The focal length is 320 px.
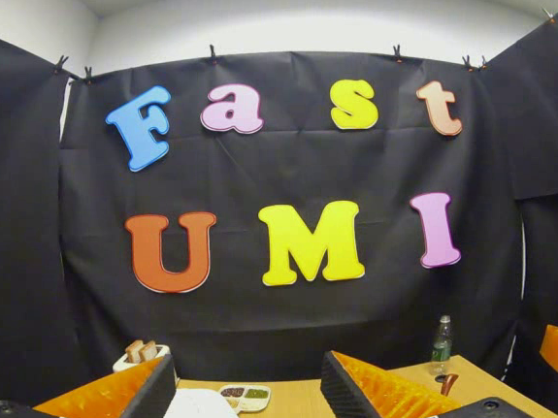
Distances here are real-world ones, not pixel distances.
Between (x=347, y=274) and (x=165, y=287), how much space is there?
1.936 ft

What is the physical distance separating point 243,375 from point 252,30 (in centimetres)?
168.5

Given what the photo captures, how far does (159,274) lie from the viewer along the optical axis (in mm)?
924

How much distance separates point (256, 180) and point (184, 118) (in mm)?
368

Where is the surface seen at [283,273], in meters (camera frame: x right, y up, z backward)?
(0.017, -0.229, -0.958)

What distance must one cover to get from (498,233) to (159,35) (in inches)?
72.73

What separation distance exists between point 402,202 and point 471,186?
0.908 feet

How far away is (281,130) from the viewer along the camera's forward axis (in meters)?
1.030

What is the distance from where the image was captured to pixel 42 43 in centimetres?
101.2

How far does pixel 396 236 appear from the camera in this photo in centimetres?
96.7

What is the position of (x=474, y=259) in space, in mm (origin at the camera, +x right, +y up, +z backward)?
(671, -184, -894)

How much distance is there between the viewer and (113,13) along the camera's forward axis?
1.423 meters

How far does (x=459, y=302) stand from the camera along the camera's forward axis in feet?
2.851

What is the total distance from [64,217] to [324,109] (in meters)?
1.018

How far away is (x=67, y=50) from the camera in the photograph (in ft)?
3.951

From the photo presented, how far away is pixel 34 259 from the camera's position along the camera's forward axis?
2.414 feet

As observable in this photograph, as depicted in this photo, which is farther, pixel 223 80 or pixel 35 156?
pixel 223 80

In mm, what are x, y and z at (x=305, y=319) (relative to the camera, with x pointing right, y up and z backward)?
(87, -395, -918)

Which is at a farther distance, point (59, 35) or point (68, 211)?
point (59, 35)

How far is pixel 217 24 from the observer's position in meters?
1.316
